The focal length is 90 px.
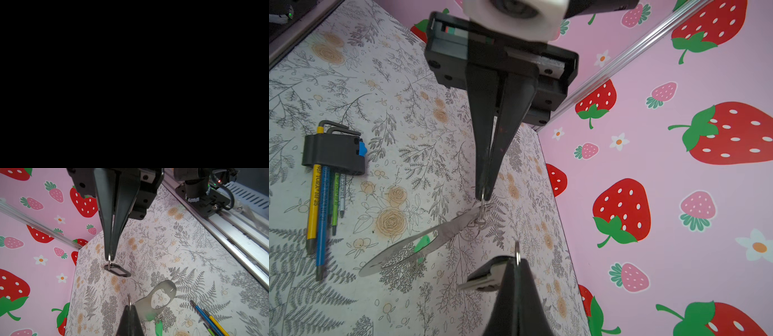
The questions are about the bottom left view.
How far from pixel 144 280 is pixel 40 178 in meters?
0.653

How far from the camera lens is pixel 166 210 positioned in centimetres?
39.4

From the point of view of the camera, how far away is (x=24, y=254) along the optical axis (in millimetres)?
499

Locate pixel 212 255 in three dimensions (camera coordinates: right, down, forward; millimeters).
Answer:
(216, -3, 247)

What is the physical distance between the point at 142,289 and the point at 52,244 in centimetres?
68.1

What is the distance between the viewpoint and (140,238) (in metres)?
0.417

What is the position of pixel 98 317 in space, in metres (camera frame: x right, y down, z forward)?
(-0.126, 0.230, 0.379)

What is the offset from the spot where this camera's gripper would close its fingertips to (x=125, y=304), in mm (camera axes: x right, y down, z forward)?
(-16, 109, 241)

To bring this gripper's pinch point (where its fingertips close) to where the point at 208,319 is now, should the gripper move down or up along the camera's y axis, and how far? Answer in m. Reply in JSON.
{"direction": "down", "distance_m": 0.073}

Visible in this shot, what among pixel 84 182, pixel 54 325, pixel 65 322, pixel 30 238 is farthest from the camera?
pixel 30 238

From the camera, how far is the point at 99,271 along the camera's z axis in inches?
19.55

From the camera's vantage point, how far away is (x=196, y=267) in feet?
0.842

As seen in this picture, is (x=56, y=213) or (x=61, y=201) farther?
(x=56, y=213)

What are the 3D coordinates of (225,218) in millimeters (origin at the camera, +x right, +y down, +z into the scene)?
(271, -101, 268)

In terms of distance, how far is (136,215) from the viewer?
15.0 centimetres

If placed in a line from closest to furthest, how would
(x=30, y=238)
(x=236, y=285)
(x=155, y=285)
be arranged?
(x=236, y=285), (x=155, y=285), (x=30, y=238)

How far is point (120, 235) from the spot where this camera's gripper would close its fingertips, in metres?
0.072

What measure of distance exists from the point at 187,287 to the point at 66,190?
68.9cm

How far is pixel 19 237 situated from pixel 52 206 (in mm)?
234

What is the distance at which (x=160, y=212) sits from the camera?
1.338 feet

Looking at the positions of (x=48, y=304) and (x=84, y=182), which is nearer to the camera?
(x=84, y=182)

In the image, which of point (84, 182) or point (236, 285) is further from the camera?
point (236, 285)

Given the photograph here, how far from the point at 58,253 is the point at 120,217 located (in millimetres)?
741

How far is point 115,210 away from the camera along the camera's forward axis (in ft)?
0.313

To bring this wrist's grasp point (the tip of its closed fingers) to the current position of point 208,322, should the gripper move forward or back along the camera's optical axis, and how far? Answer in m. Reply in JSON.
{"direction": "forward", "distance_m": 0.101}

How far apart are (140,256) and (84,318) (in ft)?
1.189

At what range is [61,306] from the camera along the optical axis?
1.737ft
